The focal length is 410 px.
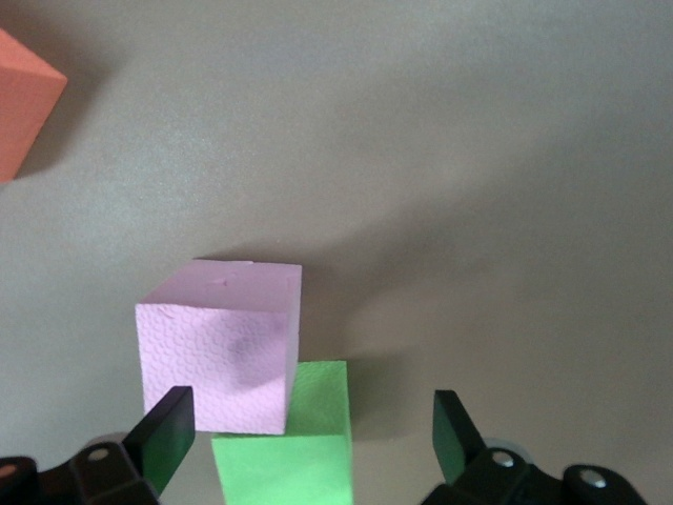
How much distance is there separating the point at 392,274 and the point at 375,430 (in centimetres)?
10.2

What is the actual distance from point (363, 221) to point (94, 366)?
0.179 metres

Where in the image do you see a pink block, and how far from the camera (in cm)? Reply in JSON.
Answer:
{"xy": [221, 347], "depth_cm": 16.6}

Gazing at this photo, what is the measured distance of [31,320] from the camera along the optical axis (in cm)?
22.9

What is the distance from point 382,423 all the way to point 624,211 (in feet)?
0.586

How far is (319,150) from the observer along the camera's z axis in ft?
0.660

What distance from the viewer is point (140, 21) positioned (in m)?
0.185

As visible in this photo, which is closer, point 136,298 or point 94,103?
point 94,103

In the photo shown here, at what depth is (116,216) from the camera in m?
0.211

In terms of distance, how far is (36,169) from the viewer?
0.204 metres

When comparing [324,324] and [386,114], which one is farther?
[324,324]

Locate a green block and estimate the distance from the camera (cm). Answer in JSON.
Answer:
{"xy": [284, 458], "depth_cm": 18.5}

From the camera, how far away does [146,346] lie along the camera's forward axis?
0.166 metres

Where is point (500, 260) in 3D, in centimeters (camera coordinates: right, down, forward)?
(8.6, 0.2, 21.7)

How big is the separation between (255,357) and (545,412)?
18.6cm

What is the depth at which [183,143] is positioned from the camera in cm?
20.0

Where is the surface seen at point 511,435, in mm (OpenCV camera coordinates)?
(106, 110, 250)

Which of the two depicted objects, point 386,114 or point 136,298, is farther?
point 136,298

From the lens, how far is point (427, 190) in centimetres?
20.7
